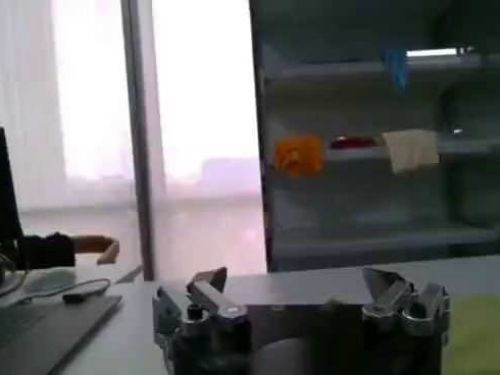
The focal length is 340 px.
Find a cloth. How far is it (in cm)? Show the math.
Pixel: (411, 144)
Edge pixels: (390, 154), (437, 141)
Apparent size = sqrt((437 - 390)**2 + (154 - 141)**2) = 49 px
Real size ~ 19.8 cm
Depth = focal length * real size / apparent size = 340 * 19.8 / 49 = 137.4 cm
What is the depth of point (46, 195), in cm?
190.1
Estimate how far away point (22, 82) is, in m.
1.869
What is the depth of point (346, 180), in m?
1.666
